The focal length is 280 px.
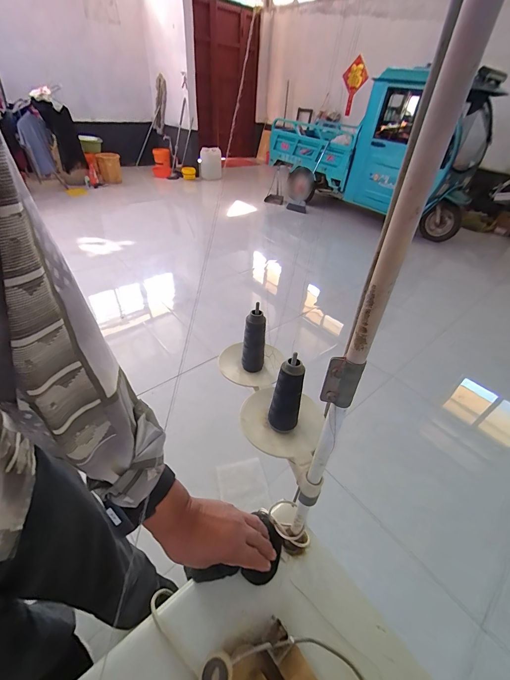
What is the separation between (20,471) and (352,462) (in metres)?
1.487

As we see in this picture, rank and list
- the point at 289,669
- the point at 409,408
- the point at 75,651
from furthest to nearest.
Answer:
the point at 409,408
the point at 75,651
the point at 289,669

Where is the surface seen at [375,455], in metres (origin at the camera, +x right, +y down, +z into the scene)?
(0.633, 0.610, 1.500)

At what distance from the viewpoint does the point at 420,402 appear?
163.2 cm

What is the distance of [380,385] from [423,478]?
0.567 meters

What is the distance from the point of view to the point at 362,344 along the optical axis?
0.226 meters

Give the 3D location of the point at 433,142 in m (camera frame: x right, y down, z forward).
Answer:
(0.092, -0.102, 0.147)

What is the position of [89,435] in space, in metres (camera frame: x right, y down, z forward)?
(-0.179, 0.103, 0.308)

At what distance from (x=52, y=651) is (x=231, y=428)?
0.934 m

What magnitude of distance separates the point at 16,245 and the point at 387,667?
2.037 feet

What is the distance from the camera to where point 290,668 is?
0.349 m

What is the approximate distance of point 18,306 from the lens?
8.63 inches

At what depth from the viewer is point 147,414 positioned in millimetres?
387

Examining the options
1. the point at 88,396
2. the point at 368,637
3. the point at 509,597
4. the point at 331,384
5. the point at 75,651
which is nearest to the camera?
the point at 331,384

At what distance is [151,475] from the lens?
1.138ft

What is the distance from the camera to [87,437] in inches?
12.04

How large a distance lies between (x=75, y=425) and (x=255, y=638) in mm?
368

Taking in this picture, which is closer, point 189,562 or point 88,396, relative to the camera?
point 88,396

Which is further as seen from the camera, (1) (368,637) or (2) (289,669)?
(1) (368,637)

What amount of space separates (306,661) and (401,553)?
3.502 ft

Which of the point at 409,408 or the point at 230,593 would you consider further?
the point at 409,408

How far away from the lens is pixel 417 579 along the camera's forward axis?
1.105m

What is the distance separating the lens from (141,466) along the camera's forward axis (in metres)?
0.341
